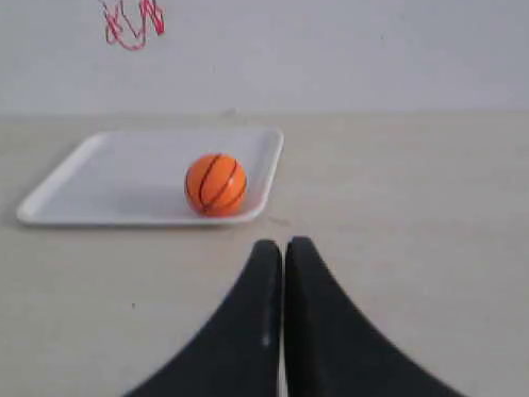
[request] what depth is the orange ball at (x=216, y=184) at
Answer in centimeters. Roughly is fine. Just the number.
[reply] 48
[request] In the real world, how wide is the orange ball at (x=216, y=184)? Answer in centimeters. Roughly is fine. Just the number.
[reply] 6
